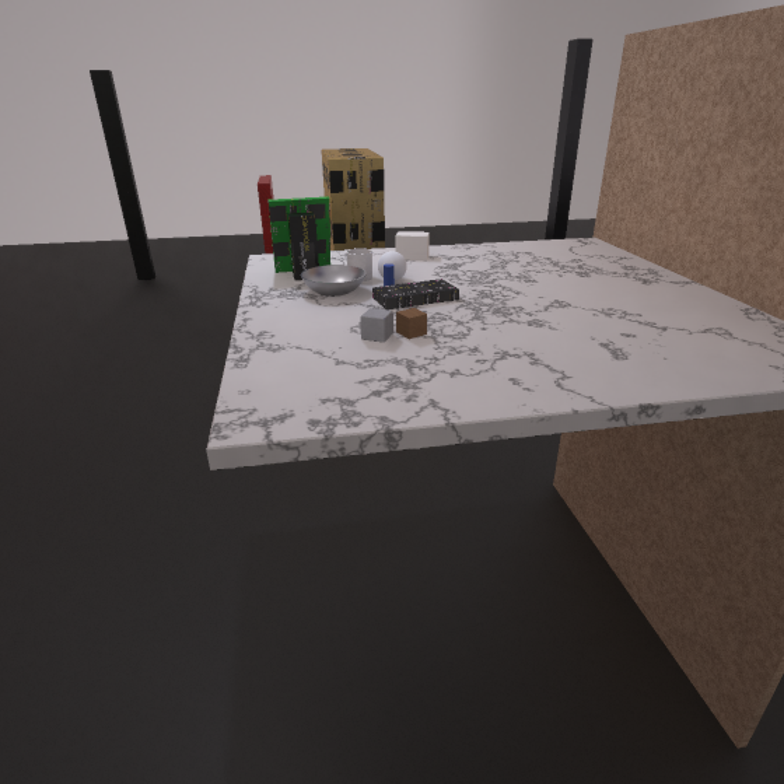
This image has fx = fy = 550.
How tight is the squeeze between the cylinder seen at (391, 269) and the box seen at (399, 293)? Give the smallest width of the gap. approximately 0.7 inches
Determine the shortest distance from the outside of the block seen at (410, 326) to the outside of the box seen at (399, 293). approximately 3.8 inches
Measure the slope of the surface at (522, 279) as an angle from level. approximately 0 deg
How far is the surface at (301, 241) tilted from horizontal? approximately 90 deg
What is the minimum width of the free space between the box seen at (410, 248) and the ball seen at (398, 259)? approximately 5.2 inches
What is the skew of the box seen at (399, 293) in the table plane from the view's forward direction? approximately 69 deg
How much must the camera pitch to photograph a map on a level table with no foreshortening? approximately 62 deg
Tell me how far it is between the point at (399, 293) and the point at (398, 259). approximately 5.2 inches
